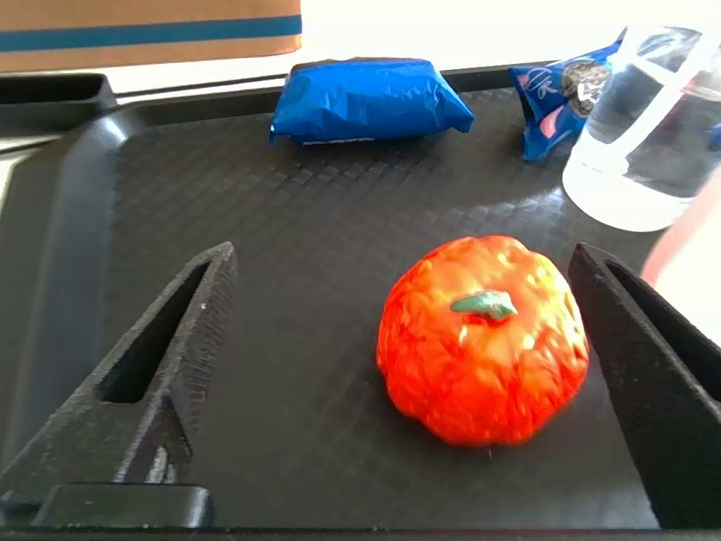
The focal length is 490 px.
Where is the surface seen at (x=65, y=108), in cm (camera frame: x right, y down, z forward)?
(-17.2, -9.4, 28.3)

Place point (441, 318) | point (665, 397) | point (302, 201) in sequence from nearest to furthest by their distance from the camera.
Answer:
point (665, 397) < point (441, 318) < point (302, 201)

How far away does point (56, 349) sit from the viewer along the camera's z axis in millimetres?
199

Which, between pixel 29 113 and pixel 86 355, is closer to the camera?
pixel 86 355

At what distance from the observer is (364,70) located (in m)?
0.266

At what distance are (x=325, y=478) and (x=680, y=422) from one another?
13.3 cm

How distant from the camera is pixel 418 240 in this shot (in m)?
0.252

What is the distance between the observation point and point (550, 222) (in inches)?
10.33

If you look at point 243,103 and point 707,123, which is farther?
point 243,103

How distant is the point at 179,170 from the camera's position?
0.912 ft

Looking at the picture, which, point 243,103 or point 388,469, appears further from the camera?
point 243,103

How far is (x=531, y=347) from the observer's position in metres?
0.158

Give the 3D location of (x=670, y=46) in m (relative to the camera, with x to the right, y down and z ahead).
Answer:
(0.135, -0.098, 0.208)

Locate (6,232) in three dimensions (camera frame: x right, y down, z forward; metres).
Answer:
(-0.164, -0.018, 0.224)

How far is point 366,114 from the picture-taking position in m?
0.269

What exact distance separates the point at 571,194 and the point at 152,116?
253 mm

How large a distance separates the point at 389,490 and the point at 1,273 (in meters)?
0.188

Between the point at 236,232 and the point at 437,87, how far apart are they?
136 millimetres

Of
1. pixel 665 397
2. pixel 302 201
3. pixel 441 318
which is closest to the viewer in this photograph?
pixel 665 397

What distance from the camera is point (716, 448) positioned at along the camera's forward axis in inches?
2.87

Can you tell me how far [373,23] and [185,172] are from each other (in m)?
0.218

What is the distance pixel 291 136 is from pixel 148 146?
9.0cm

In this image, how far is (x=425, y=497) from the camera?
179mm
